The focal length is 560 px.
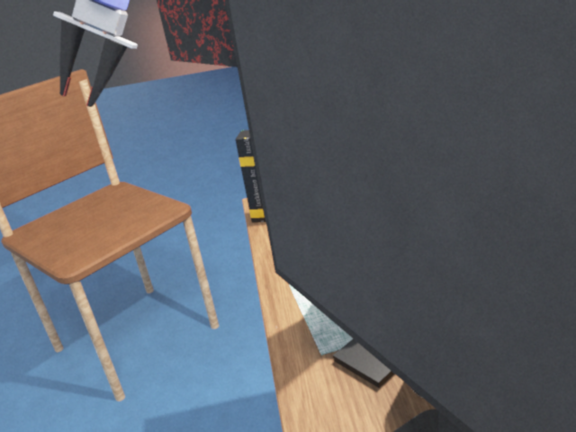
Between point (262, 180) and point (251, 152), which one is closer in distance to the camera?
point (262, 180)

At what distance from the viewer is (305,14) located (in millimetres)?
393

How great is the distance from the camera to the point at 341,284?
0.499 metres

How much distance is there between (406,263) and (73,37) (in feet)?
2.016

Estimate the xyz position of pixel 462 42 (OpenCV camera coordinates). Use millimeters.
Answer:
(88, -88, 282)

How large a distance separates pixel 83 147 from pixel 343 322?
1.513 metres

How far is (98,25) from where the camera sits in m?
0.778

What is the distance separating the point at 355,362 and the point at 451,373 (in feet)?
0.920

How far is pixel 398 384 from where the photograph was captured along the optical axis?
645 mm

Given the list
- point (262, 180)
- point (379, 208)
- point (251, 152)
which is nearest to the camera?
point (379, 208)

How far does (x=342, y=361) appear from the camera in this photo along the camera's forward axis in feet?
2.220

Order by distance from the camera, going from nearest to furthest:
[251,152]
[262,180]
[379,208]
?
1. [379,208]
2. [262,180]
3. [251,152]

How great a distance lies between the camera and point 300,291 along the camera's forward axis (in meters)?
0.589

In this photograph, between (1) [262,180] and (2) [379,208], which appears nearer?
(2) [379,208]

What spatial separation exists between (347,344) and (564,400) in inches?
15.79

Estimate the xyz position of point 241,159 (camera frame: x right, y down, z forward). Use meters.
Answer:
(-0.080, -0.097, 0.969)

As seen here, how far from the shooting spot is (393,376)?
65.7cm

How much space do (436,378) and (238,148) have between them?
2.039ft

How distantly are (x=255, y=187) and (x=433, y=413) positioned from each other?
0.522m

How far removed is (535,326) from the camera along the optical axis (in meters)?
0.311

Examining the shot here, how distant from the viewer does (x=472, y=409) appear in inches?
15.52

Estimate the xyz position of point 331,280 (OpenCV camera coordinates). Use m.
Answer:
(0.040, 0.059, 0.513)
